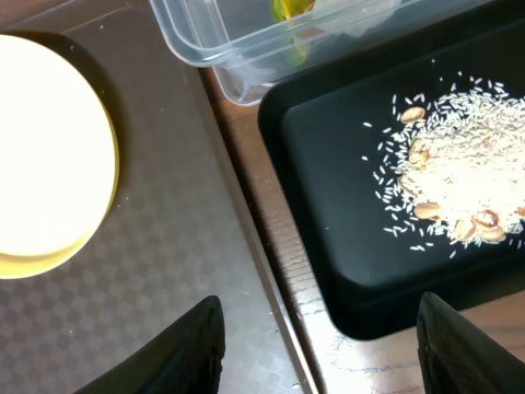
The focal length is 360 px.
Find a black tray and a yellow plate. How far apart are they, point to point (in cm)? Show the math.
Black tray: pixel (520, 43), depth ~ 26.3 cm
Yellow plate: pixel (41, 137), depth ~ 28.5 cm
Offset across the image ~ 38.1 cm
Depth offset = 28.5 - 26.3 = 2.2 cm
Distance = sqrt(offset across the image**2 + depth offset**2) = sqrt(38.1**2 + 2.2**2) = 38.2 cm
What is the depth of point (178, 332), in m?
0.072
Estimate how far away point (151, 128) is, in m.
0.282
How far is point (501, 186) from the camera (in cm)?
26.8
